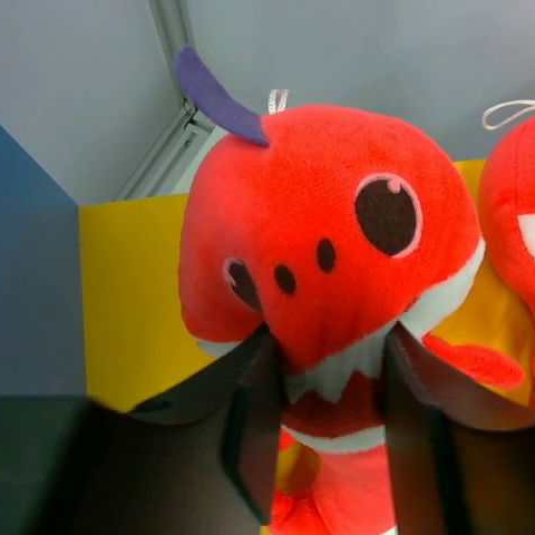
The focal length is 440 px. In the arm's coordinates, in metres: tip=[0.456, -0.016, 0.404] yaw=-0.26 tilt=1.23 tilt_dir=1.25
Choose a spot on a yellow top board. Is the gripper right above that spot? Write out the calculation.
Yellow top board: at (134, 301)
Going straight down, the gripper lands at: (331, 324)
Gap right in the picture: about -0.098 m
Gap up in the picture: about 0.035 m
Picture right, in the arm's axes = (cos(yaw), sin(yaw)) = (cos(-0.26), sin(-0.26)) = (0.966, -0.257)
Picture up, in the arm's axes = (-sin(yaw), cos(yaw)) = (0.257, 0.966)
Move = gap right * picture right + gap up * picture up = -0.098 * (0.966, -0.257) + 0.035 * (0.257, 0.966) = (-0.086, 0.059) m
Goal = tip + move = (0.456, -0.016) + (-0.086, 0.059) = (0.370, 0.043) m
Length of the move = sqrt((-0.086)^2 + 0.059^2) = 0.104 m
Lined up (within 0.02 m)? 0.104 >= 0.02, so no
